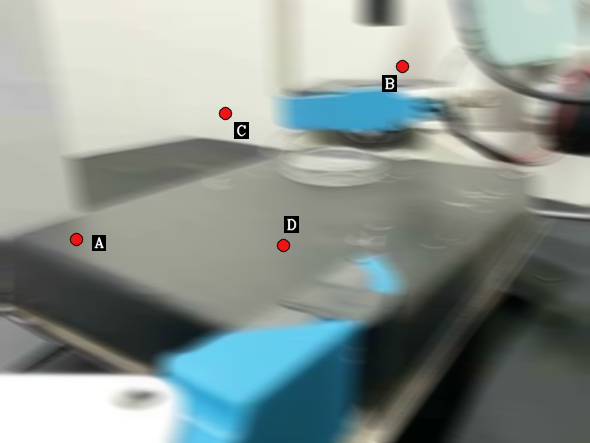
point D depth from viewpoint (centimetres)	32.1
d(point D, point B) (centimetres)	61.5
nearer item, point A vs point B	point A
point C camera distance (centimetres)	111.2
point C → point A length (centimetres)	81.3
